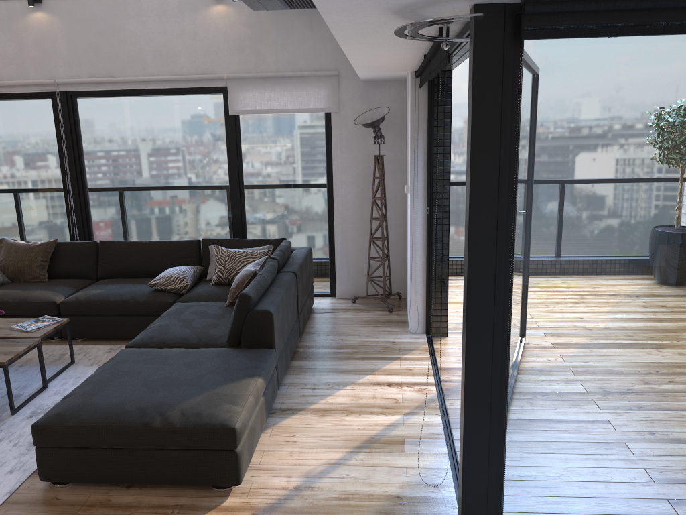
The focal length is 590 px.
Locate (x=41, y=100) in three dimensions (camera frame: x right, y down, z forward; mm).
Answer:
(-2915, -1606, 5738)

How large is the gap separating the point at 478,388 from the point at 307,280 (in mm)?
3088

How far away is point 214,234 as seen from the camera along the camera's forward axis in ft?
19.4

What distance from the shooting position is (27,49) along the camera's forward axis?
5551mm

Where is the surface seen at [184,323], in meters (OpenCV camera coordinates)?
(-1.09, 0.39, 4.08)

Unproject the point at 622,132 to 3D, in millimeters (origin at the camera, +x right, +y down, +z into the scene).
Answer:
(937, -450, 1995)

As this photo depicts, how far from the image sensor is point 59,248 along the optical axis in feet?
18.0

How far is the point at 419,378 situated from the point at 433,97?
2.06m

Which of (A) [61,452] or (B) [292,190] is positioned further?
(B) [292,190]

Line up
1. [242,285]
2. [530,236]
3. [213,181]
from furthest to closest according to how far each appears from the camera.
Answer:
[213,181] > [242,285] > [530,236]

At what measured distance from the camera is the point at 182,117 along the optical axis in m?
5.68

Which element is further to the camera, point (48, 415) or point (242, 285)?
point (242, 285)

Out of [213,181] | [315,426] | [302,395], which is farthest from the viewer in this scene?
[213,181]

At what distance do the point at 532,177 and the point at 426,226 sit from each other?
2.63 meters

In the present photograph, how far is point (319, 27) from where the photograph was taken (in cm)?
532

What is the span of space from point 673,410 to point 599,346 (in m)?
0.38

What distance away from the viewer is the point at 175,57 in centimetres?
547

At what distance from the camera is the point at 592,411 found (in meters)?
2.24

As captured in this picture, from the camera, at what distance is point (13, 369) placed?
4322 millimetres

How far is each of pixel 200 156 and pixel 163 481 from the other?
11.9ft

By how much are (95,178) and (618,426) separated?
17.2 feet

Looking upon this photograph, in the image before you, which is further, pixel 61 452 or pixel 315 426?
pixel 315 426

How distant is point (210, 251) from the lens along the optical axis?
5301 mm
